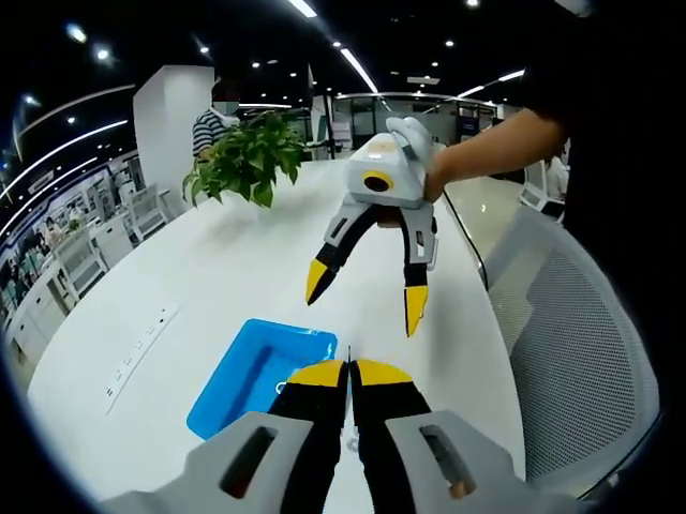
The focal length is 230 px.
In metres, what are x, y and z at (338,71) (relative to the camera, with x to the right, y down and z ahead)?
(-0.218, -4.153, 3.754)

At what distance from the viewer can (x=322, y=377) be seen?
90 mm

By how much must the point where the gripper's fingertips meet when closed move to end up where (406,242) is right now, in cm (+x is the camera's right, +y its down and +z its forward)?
(5.6, -7.5, 10.7)

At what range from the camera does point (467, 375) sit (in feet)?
0.743

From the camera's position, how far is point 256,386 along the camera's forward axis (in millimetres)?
234

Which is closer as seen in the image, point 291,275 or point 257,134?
point 291,275

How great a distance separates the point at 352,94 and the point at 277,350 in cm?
647.0

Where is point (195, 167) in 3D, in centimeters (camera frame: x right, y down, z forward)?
(-47.4, -28.3, 54.8)

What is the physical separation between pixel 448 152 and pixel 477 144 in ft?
0.148

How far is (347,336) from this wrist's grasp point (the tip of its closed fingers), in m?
0.193

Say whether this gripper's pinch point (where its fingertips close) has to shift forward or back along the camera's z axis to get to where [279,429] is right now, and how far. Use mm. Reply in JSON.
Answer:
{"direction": "back", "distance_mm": 66}

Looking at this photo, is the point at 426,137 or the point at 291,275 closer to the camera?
the point at 426,137

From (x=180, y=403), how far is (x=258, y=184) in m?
0.557

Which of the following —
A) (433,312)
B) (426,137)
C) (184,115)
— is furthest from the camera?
(184,115)

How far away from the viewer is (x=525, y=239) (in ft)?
0.996

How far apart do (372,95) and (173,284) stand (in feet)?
20.720

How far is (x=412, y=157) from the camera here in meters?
0.186

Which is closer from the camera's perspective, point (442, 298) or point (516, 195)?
point (442, 298)

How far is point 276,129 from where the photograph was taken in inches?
23.16

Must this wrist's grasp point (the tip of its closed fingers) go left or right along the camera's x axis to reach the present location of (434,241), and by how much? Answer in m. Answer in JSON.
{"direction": "right", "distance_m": 0.083}

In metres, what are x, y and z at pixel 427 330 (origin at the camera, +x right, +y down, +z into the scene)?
(0.112, 0.102, 0.298)

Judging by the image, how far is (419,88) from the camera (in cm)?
437.5

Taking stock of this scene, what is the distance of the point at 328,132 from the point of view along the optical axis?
180.8 cm

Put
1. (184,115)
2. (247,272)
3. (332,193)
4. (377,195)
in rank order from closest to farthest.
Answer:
1. (377,195)
2. (247,272)
3. (332,193)
4. (184,115)

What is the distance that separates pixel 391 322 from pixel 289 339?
0.480 ft

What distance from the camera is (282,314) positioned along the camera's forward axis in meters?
0.345

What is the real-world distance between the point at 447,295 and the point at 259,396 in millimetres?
322
